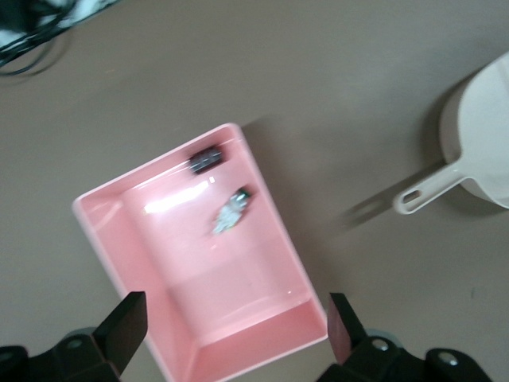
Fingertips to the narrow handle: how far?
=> About 37.2 cm.
